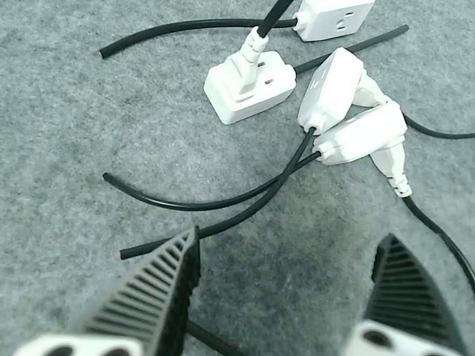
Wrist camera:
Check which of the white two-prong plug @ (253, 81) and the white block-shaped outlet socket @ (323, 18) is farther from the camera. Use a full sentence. Comparing how far the white two-prong plug @ (253, 81) and the white block-shaped outlet socket @ (323, 18) are from the camera, the farther is the white block-shaped outlet socket.
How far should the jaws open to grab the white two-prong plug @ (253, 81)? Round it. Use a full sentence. A grasp on the white two-prong plug @ (253, 81) requires a jaw opening of about 2 inches.
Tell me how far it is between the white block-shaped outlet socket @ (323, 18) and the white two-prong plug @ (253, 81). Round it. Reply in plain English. Straight-line distance, the white block-shaped outlet socket @ (323, 18) to the white two-prong plug @ (253, 81): 3 inches.
